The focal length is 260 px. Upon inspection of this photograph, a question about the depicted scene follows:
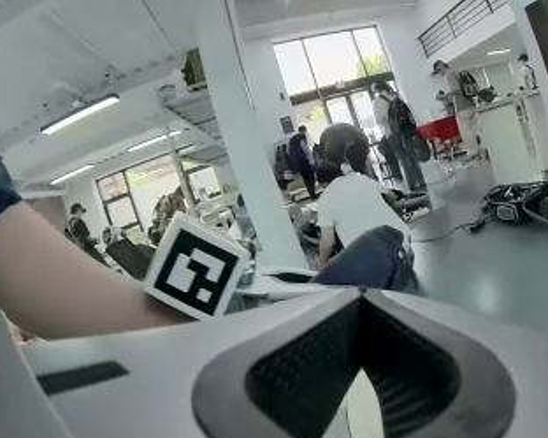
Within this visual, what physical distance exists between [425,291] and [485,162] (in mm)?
2602

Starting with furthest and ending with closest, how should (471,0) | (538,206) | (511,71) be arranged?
(511,71), (471,0), (538,206)

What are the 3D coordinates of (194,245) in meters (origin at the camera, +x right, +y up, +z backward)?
(-0.063, -0.021, -0.222)

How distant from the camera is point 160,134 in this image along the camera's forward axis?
17.704 feet

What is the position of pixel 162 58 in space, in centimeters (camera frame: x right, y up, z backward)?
(-153.0, 189.5, -309.1)

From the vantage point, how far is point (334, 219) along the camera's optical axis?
56.15 inches

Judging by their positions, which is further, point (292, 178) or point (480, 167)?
point (292, 178)

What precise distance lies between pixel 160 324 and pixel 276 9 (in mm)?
7451

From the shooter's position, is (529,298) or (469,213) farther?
(469,213)

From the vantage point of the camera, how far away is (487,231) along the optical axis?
4.179 ft

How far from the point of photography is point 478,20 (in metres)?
3.74

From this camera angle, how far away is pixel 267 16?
562.4 cm

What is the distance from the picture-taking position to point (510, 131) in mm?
1253

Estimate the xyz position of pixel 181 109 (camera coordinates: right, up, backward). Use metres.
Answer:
(-0.860, 0.919, -2.329)

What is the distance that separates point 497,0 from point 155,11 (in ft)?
20.87

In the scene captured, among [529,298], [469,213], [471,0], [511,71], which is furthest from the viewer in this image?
[511,71]

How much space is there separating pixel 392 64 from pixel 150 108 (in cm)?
609.4

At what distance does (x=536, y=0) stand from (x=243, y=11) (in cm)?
663.6

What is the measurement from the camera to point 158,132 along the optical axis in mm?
5369

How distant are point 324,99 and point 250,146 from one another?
5.68m

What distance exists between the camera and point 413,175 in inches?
109.15

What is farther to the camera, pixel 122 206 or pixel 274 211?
pixel 122 206

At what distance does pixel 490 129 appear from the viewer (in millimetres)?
1348
